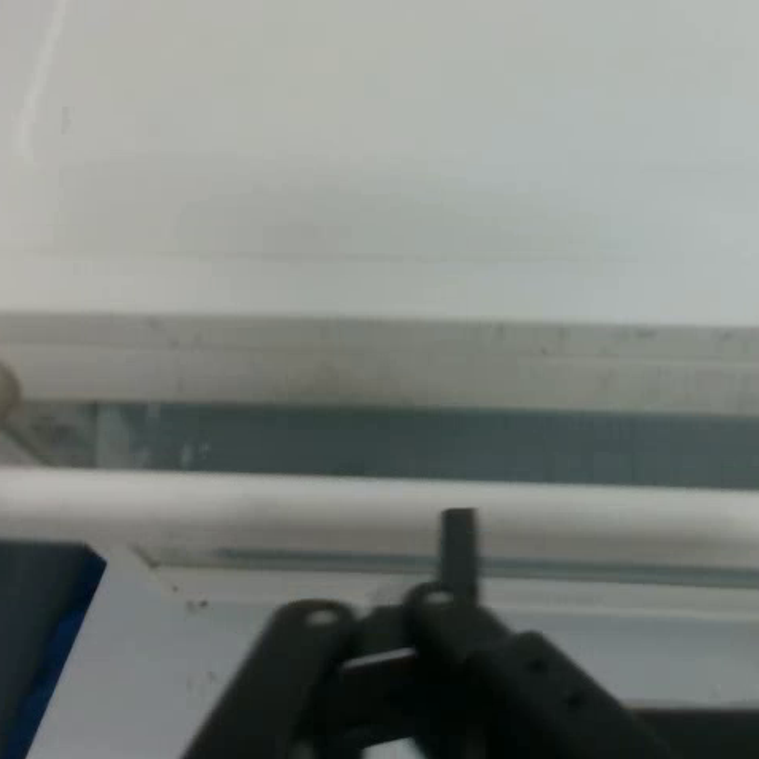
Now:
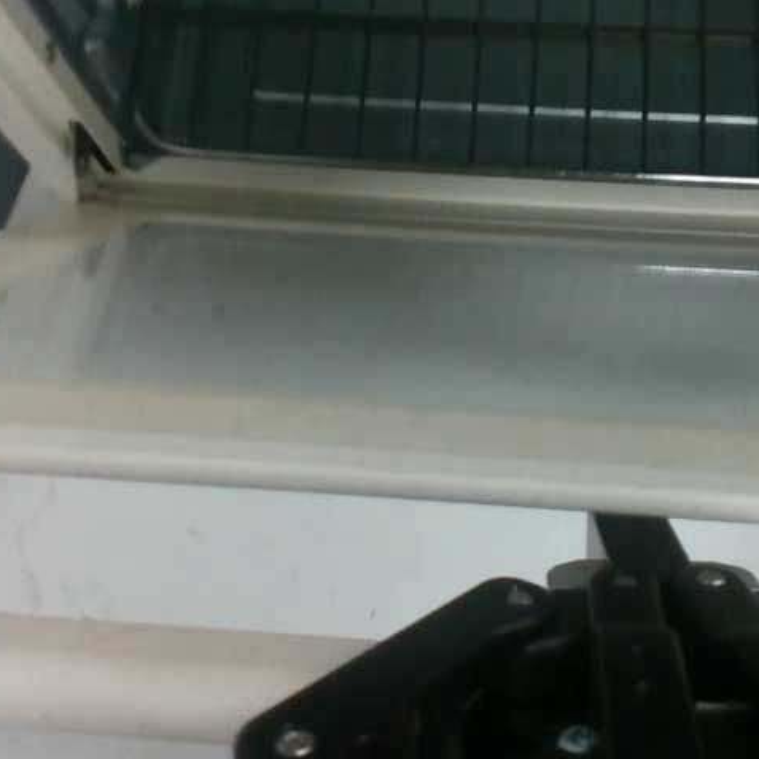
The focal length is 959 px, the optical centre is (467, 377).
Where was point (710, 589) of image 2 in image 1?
on the gripper
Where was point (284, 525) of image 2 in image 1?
out of view
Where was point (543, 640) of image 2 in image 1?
moved
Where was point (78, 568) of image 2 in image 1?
out of view
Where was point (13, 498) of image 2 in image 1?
out of view
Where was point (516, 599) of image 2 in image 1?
on the gripper
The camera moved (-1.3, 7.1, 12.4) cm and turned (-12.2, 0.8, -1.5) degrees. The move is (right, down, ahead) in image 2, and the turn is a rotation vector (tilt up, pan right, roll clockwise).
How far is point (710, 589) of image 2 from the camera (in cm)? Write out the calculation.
Match in image 1: it moves with the camera, so can't triangulate
Depth ≈ 13.6 cm
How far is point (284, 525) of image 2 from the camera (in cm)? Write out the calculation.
Match in image 1: out of view, so can't triangulate
Depth ≈ 39.5 cm
